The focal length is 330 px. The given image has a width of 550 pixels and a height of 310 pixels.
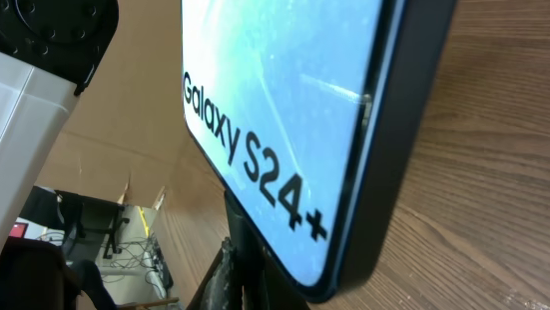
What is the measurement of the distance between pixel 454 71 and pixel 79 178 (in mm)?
874

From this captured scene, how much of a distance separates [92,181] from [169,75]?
14.00 inches

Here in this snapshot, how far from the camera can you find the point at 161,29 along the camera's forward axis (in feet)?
2.549

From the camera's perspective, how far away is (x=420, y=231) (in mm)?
370

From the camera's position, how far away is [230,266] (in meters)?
0.078

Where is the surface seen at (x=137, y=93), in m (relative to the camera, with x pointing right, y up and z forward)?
(-0.356, 0.159, 0.813)

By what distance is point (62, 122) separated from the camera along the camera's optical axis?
19.5 cm

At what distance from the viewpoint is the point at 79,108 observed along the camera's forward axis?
30.20 inches

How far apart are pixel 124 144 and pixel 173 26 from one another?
1.103ft

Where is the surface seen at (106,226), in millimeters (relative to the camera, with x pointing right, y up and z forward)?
(-1845, -779, 3456)

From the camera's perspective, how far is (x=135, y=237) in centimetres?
349.4

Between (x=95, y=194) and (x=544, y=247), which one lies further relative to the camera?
(x=95, y=194)

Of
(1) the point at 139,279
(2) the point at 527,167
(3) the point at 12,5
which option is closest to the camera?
(3) the point at 12,5

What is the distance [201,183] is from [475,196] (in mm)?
593

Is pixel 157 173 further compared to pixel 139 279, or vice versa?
pixel 139 279

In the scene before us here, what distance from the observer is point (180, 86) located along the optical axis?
85.6 centimetres

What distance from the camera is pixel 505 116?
0.339 meters

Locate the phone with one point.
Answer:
[280,86]
